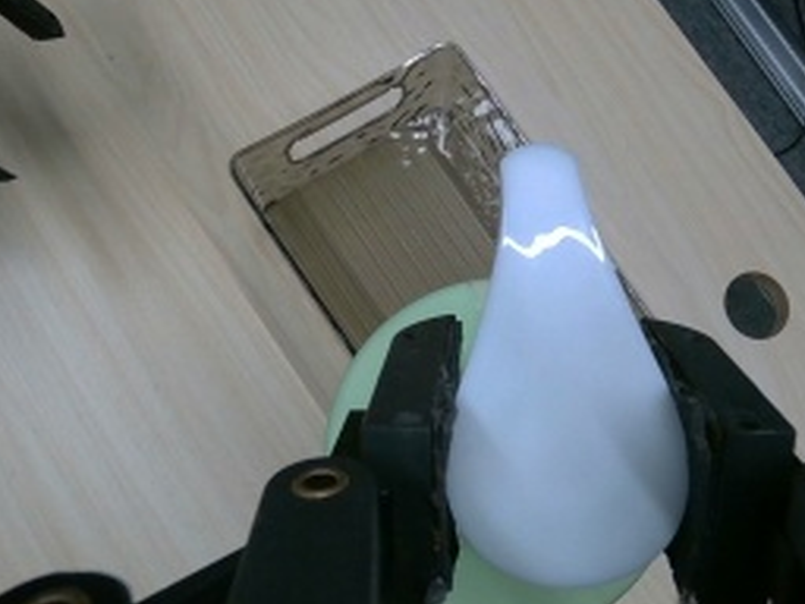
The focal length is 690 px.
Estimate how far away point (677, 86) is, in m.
0.517
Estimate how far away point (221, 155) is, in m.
0.462
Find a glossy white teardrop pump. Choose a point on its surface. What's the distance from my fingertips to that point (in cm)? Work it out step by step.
Where the fingertips would meet: at (543, 372), depth: about 11.2 cm
Glossy white teardrop pump: at (567, 451), depth: about 8.7 cm
Ahead = object depth - fingertip depth = 8.7 - 11.2 = -2.5 cm
Right of the fingertips: about 0.1 cm
Down from the fingertips: about 0.9 cm
Distance = sqrt(ahead^2 + right^2 + down^2) = sqrt((-2.5)^2 + 0.1^2 + 0.9^2) = 2.7 cm
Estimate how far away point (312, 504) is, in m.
0.067
